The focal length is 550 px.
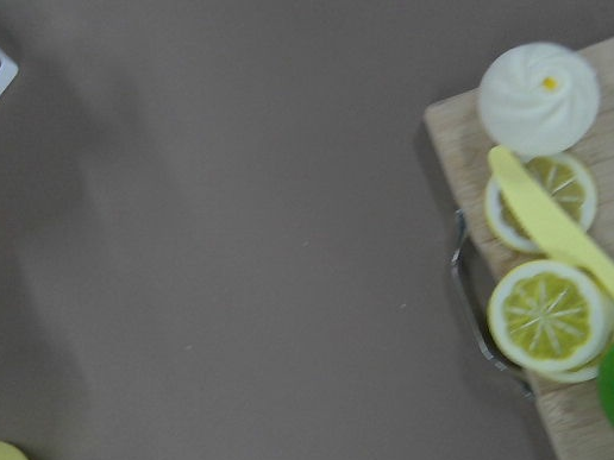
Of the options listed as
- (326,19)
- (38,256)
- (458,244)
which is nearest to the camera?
(458,244)

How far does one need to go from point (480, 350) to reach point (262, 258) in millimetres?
144

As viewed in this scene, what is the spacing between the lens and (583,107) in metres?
0.278

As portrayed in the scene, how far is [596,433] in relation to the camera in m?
0.300

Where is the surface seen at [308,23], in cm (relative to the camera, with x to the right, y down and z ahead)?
(0.1, -13.1, 35.5)

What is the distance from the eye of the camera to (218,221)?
359 millimetres

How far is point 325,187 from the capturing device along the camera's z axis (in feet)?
1.142

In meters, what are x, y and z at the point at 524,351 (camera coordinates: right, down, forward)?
(0.116, 0.065, 0.292)

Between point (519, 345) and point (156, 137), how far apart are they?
0.845ft

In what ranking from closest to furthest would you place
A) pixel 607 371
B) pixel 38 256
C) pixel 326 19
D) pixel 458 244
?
1. pixel 607 371
2. pixel 458 244
3. pixel 326 19
4. pixel 38 256

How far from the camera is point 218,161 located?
0.361 metres

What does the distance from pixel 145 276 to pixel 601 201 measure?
0.921 ft

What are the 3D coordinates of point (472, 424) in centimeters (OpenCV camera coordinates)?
(9.9, 11.6, 32.5)

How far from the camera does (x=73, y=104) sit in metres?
0.382

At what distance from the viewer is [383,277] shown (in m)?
0.339

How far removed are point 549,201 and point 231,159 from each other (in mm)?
192

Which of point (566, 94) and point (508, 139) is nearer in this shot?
point (566, 94)

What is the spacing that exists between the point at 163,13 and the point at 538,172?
25.8 centimetres

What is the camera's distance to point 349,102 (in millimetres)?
348

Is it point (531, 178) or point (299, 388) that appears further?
point (299, 388)

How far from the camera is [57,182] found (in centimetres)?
38.1

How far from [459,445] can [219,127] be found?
24.8 cm

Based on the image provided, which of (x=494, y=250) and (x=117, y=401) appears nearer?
(x=494, y=250)
